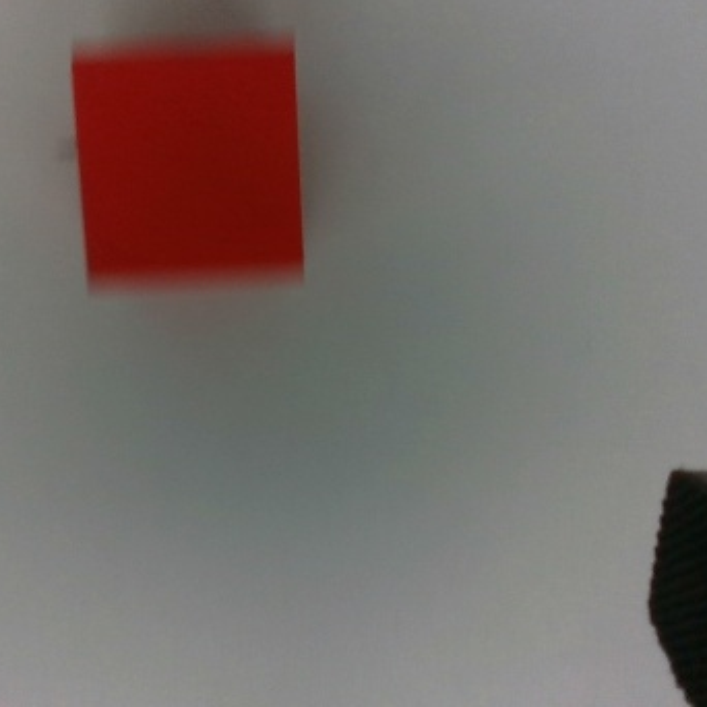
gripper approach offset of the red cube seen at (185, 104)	0.10 m
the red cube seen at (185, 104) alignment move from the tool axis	0.02 m left and 0.05 m up
